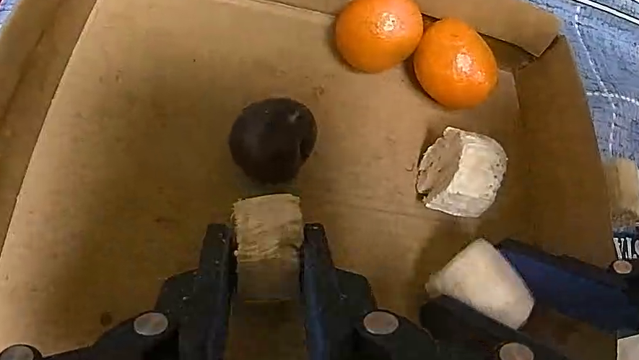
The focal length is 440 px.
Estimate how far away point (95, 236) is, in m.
0.13
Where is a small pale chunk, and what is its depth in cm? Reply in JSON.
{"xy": [266, 246], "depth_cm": 10.6}
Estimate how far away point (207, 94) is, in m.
0.15
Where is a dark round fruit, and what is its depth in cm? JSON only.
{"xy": [272, 139], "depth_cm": 12.8}
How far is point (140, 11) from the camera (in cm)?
16.7
